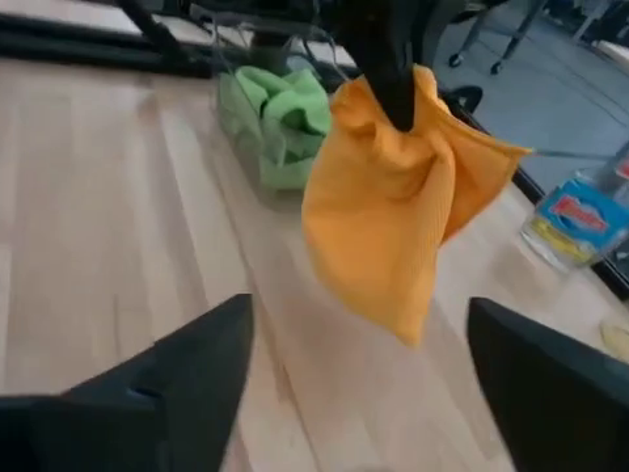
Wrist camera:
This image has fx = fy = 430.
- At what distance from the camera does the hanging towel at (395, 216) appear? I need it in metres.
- 0.274 metres
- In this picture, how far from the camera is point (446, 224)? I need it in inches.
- 10.4 inches
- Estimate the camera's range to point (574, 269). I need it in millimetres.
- 543 millimetres
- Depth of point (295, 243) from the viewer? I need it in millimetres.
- 441 millimetres
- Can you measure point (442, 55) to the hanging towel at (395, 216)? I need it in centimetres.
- 371.7 centimetres
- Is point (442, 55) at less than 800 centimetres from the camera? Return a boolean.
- true
